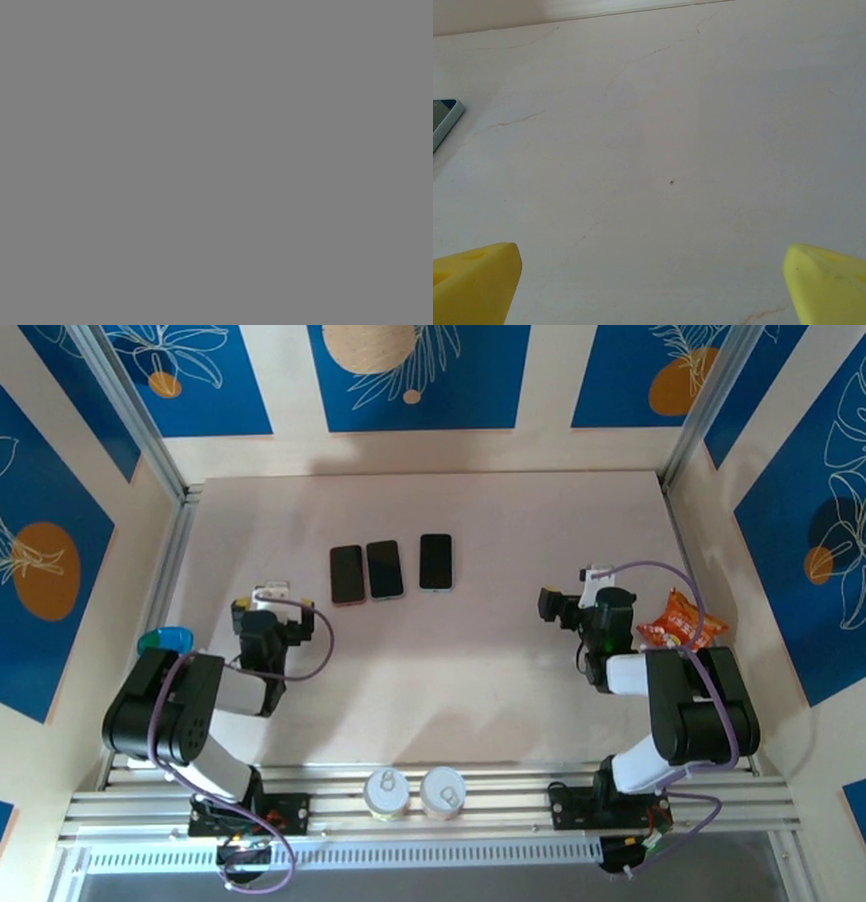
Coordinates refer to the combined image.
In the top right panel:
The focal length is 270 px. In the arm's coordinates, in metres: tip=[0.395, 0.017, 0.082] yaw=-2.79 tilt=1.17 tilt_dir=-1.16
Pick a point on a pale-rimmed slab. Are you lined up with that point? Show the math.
Pale-rimmed slab: at (443, 122)
Where the gripper would land if lowered vertically: (666, 302)
Error right in the image ≈ -0.223 m
Error up in the image ≈ 0.167 m
Image right, in the arm's axes = (cos(yaw), sin(yaw)) = (cos(-2.79), sin(-2.79)) = (-0.939, -0.344)
Image up, in the arm's axes = (-sin(yaw), cos(yaw)) = (0.344, -0.939)
Move = error right × image right + error up × image up = -0.223 × (-0.939, -0.344) + 0.167 × (0.344, -0.939) = (0.267, -0.080) m
New position = tip + move = (0.395, 0.017) + (0.267, -0.080) = (0.662, -0.063) m
Distance to move = √(0.267² + (-0.080)²) = 0.279 m
Lined up (within 0.02 m)? 0.279 ≥ 0.02, so no
